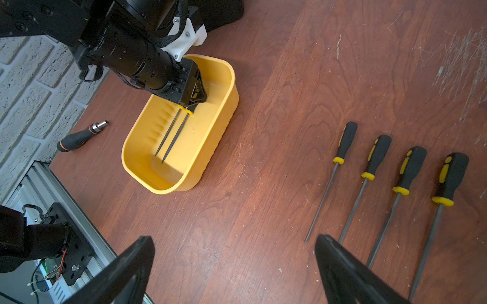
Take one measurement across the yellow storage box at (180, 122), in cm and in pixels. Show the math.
Actual size ≈ 16.8 cm
Endpoints: (145, 104), (219, 142)
Size in the image = √((219 − 145)² + (142 − 104)²) = 83 px
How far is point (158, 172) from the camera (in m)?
0.351
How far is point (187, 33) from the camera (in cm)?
27.2
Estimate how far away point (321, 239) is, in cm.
9.1
